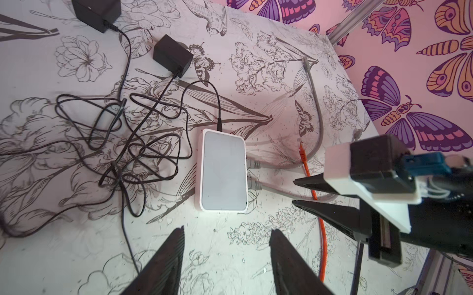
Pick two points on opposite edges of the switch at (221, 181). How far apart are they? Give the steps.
True size: about 10.3 cm
Edges: (221, 212), (223, 132)
Size in the image = sqrt((223 - 221)^2 + (212 - 132)^2) = 80 px
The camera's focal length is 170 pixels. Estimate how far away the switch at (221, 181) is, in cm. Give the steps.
Distance = focal length * true size / size in the image = 170 * 10.3 / 80 = 21.9 cm
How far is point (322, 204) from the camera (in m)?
0.198
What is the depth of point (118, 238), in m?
0.171
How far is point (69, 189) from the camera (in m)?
0.166
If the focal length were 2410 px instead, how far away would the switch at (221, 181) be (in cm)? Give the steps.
Distance = focal length * true size / size in the image = 2410 * 10.3 / 80 = 310.3 cm
